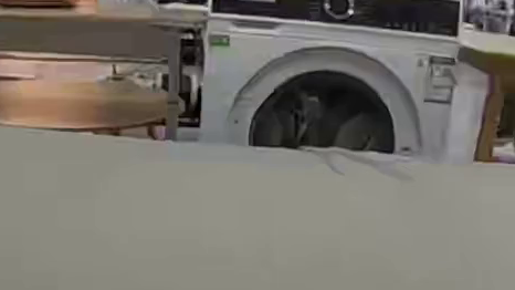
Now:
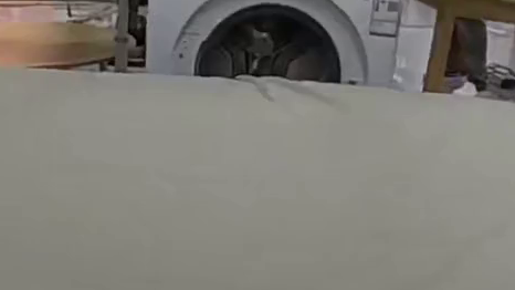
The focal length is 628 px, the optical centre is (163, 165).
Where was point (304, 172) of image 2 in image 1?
[384, 251]
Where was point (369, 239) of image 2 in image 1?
out of view
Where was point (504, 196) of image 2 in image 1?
out of view
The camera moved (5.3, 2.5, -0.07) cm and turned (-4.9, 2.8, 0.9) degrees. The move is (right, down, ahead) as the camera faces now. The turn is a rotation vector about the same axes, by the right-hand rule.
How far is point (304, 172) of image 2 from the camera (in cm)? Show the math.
In image 1: (384, 251)
Lens distortion: too large to triangulate
Depth by eye ≈ 63.9 cm
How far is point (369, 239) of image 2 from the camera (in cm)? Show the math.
In image 1: out of view, so can't triangulate
Depth by eye ≈ 50.6 cm
